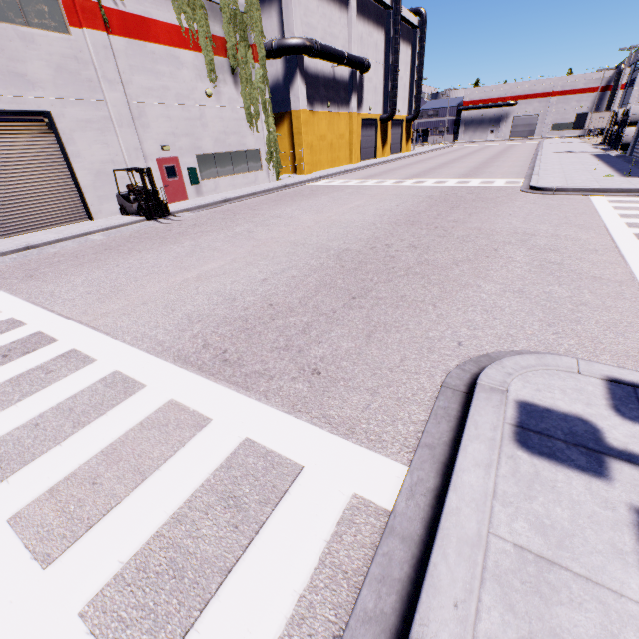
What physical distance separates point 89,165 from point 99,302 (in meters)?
11.5

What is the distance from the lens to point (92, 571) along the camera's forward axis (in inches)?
105

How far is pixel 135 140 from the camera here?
16.2 metres

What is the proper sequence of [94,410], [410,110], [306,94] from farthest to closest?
[410,110]
[306,94]
[94,410]

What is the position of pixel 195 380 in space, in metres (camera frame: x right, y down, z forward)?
(-1.86, 0.92, 4.77)

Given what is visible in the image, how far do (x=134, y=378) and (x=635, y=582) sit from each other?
5.76 m

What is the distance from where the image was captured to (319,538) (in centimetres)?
278

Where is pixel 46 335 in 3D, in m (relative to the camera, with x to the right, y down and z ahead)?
(-5.35, 0.32, 6.26)

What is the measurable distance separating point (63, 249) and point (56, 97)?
696 cm

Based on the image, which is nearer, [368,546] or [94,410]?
[368,546]

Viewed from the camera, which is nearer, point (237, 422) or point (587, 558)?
point (587, 558)

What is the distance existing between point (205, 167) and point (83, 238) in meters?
10.0

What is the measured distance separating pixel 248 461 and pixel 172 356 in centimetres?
267

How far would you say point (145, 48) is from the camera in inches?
627

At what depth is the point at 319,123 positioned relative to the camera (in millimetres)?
30078

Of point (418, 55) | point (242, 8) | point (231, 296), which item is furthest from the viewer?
point (418, 55)

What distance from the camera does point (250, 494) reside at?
3170mm

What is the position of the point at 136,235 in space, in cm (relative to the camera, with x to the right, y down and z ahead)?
(-766, -353, 1335)

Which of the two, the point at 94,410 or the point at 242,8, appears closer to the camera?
the point at 94,410

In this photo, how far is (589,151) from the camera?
103ft

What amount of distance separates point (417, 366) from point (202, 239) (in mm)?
10143

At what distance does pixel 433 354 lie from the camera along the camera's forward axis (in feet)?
16.3

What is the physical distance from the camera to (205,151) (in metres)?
20.0
